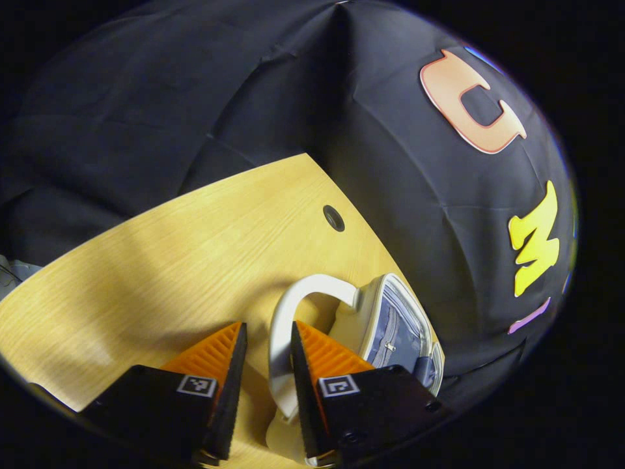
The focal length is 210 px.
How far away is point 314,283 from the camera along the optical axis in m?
0.142

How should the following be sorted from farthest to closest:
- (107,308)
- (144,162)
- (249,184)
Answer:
(144,162) → (249,184) → (107,308)

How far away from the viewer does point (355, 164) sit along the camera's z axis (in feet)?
1.312

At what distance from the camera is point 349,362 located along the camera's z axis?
0.266 ft

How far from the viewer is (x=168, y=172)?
1.211ft

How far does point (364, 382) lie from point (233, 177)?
20.3 centimetres

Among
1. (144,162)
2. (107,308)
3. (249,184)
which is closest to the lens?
(107,308)

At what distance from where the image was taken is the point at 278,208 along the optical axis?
8.46 inches

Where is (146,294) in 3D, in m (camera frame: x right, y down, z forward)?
(-0.089, 0.039, 0.081)

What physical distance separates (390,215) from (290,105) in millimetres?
335

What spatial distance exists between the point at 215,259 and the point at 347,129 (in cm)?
37.9

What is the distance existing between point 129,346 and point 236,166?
46.6 centimetres

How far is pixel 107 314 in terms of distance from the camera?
57 mm

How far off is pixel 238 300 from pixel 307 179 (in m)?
0.248

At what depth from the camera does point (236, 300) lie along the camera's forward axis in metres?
0.128

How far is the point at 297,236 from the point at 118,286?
0.564 ft

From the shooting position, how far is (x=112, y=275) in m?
0.069

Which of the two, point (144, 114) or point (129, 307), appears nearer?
point (129, 307)

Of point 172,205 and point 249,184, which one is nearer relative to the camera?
point 172,205

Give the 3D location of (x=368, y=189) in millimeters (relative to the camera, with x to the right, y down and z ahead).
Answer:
(122, -106, 419)

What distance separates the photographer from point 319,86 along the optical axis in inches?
12.20

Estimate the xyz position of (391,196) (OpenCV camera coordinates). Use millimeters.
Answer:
(170, -90, 410)

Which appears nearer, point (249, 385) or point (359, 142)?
point (249, 385)
